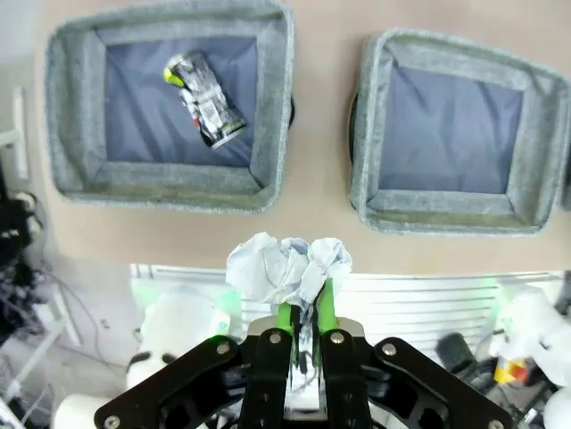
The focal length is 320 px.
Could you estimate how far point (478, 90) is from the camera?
15.21 inches

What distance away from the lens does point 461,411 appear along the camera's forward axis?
0.07 m

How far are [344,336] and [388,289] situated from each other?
57.1 cm

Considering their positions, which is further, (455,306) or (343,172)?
(455,306)

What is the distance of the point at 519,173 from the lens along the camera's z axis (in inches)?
15.45

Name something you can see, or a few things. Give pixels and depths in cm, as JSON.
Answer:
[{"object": "paper wad", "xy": [285, 269], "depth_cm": 13.2}]

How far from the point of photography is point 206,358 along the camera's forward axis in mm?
103

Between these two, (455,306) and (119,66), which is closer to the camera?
(119,66)

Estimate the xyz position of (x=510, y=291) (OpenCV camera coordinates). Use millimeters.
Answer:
(535, 162, 606)

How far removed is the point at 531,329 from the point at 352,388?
71.3cm

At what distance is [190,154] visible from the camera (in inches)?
15.06

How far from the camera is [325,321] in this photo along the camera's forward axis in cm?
12.4

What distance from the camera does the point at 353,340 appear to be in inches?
4.52

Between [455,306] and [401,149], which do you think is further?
[455,306]

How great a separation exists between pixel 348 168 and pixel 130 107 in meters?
0.29

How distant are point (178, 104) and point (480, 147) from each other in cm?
43.1

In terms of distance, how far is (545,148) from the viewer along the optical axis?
1.135 feet

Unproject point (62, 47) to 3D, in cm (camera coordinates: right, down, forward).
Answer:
(-25.6, -20.4, 28.1)
